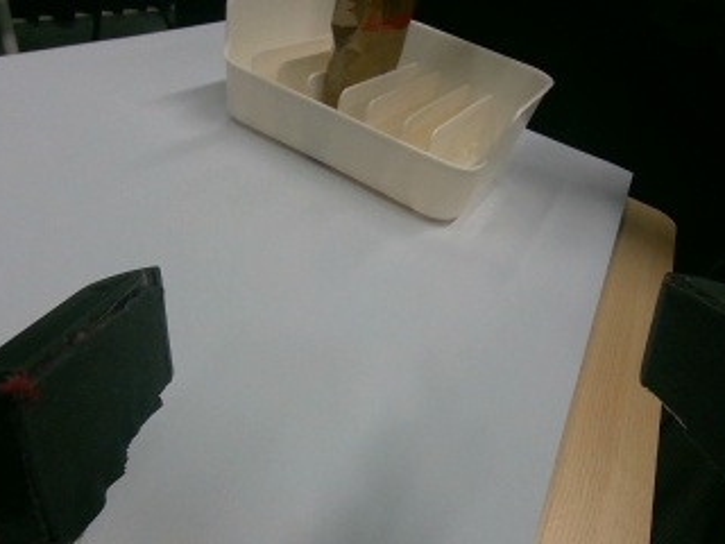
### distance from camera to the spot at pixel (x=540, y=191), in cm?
44 centimeters

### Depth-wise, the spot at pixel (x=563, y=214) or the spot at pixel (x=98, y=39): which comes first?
the spot at pixel (x=563, y=214)

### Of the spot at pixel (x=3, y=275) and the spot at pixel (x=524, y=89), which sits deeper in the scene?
the spot at pixel (x=524, y=89)

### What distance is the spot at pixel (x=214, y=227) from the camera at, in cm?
30 centimeters

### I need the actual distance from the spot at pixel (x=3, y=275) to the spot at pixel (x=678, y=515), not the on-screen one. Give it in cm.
35 centimeters

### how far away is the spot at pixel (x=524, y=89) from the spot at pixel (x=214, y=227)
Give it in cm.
27 centimeters

